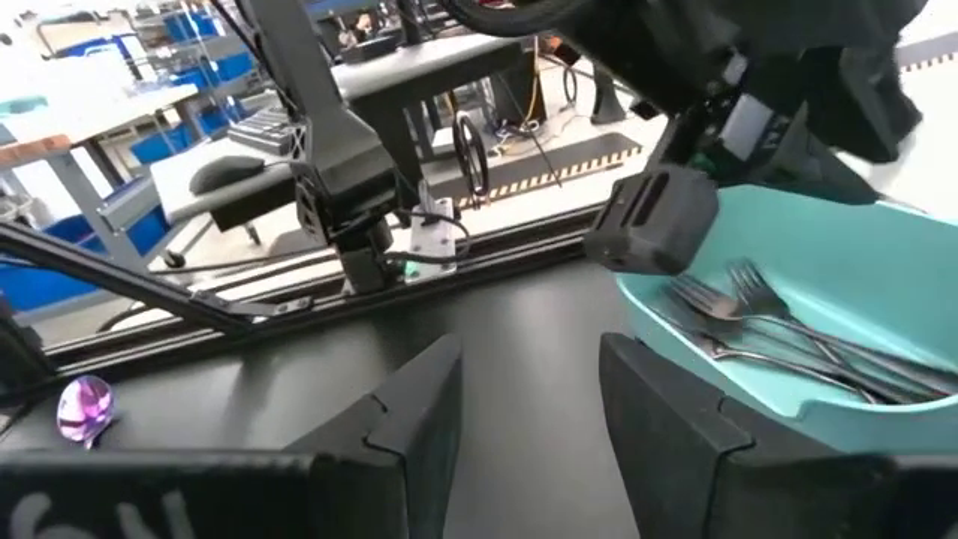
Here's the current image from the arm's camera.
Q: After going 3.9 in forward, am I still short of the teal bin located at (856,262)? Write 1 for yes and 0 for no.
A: 1
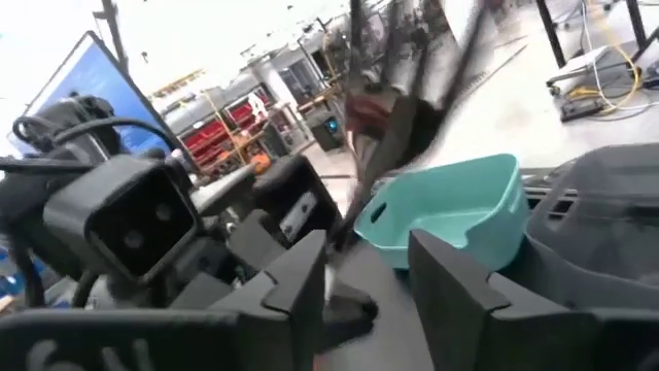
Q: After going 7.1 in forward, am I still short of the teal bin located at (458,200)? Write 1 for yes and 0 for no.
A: 1
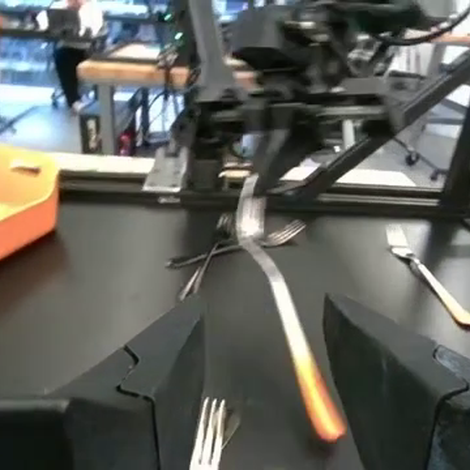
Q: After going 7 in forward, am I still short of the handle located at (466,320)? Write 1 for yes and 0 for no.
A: 1
